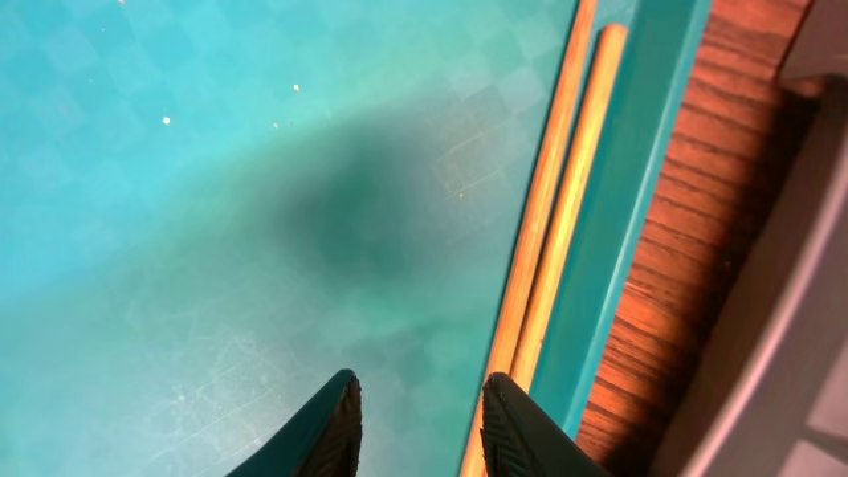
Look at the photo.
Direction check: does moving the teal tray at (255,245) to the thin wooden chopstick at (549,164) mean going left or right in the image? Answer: right
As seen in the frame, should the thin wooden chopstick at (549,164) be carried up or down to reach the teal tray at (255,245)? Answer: down
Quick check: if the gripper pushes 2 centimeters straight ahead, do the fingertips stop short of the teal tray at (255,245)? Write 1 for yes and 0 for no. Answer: 1
